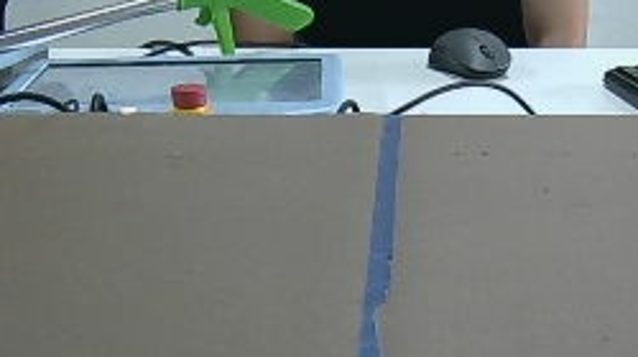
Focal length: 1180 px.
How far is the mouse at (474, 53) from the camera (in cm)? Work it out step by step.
True size ≈ 8.5 cm
Endpoints: (430, 53), (509, 53)
Size in pixels = 509 - 430 = 79 px
Depth = focal length * true size / size in pixels = 1180 * 8.5 / 79 = 127.0 cm
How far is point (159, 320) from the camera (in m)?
0.423
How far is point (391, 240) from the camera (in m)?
0.496
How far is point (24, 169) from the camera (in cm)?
58.6
